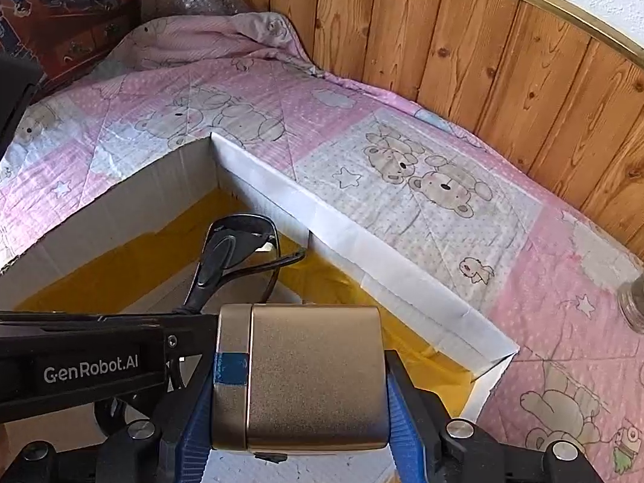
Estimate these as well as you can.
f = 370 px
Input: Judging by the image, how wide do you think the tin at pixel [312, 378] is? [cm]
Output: About 5.0 centimetres.
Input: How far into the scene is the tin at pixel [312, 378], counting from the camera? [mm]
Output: Depth: 104 millimetres.
